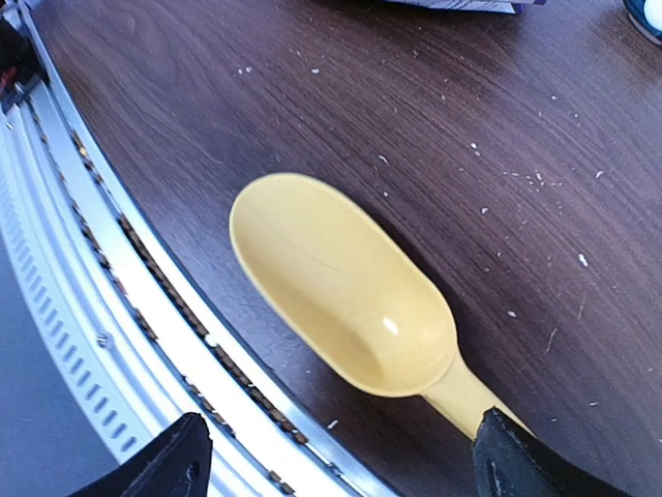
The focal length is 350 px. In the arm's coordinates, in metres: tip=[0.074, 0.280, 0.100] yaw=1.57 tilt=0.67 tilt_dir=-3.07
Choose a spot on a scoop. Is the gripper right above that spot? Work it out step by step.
Scoop: pixel (325, 266)
Going straight down, the gripper lands at: (352, 388)
Offset right in the image ~ -0.012 m
Offset up in the image ~ 0.066 m
Image right, in the arm's axes = (cos(yaw), sin(yaw)) = (cos(1.57), sin(1.57)) = (0.001, 1.000)
Image up, in the arm's axes = (-sin(yaw), cos(yaw)) = (-1.000, 0.001)
Move = offset right * image right + offset up * image up = -0.012 * (0.001, 1.000) + 0.066 * (-1.000, 0.001) = (-0.066, -0.012) m
Target = tip + move = (0.074, 0.280) + (-0.066, -0.012) = (0.008, 0.268) m
Length of the move = sqrt((-0.066)**2 + (-0.012)**2) = 0.067 m
Lined up (within 0.02 m)? 0.067 >= 0.02, so no
